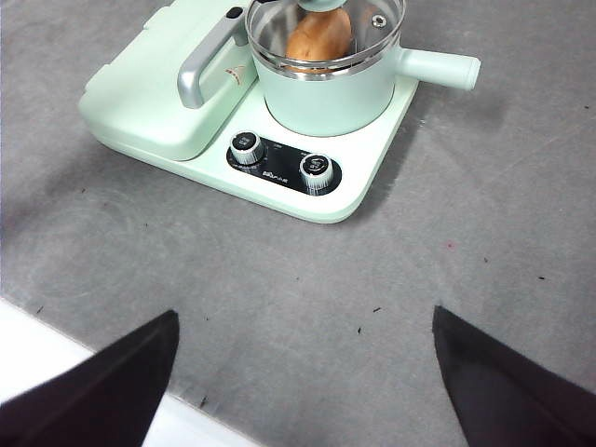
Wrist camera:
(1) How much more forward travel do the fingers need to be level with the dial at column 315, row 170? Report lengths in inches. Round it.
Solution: About 12 inches
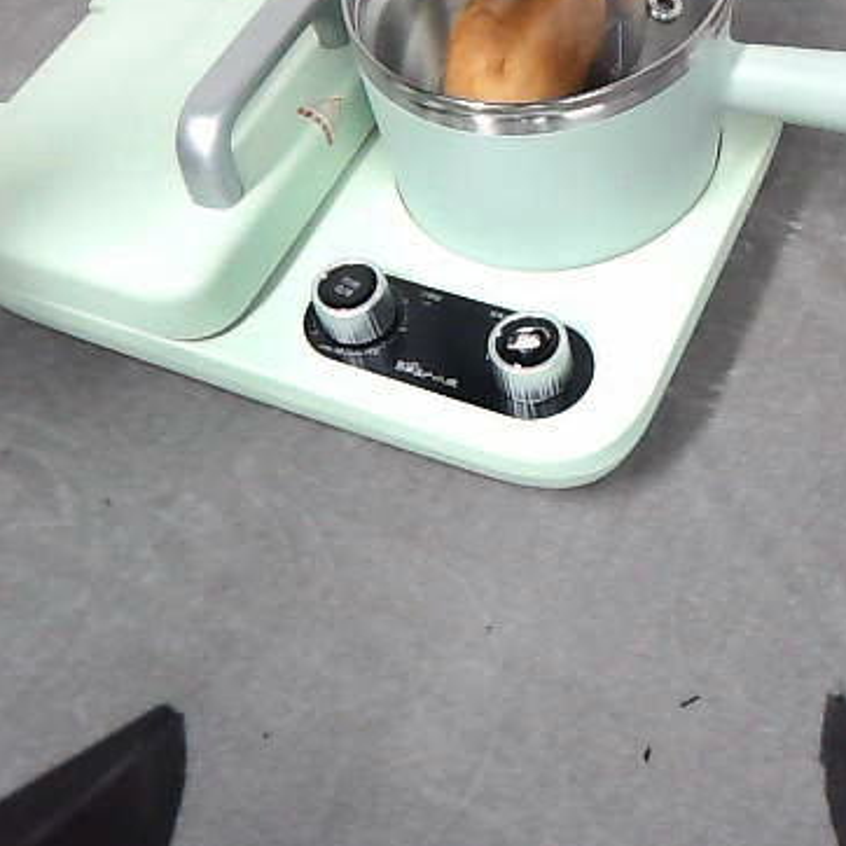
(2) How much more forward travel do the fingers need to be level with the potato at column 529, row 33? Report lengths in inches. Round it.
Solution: About 14 inches
